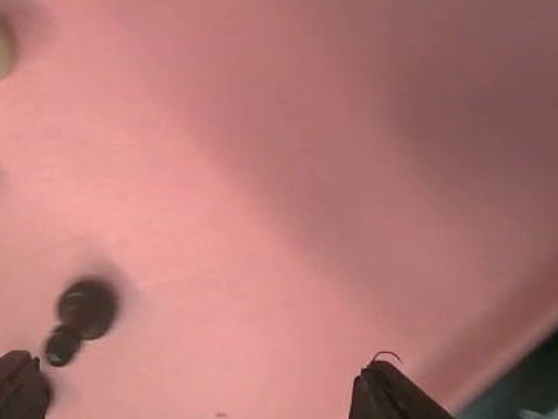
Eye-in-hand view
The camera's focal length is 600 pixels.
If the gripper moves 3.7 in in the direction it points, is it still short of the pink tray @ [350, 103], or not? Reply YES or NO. NO
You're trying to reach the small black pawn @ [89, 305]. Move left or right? left
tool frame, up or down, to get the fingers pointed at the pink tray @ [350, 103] up
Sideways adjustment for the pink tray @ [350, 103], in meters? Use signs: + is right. 0.032
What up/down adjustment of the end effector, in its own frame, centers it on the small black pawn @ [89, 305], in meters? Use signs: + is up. -0.024
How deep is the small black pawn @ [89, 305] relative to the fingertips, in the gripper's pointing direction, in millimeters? 52
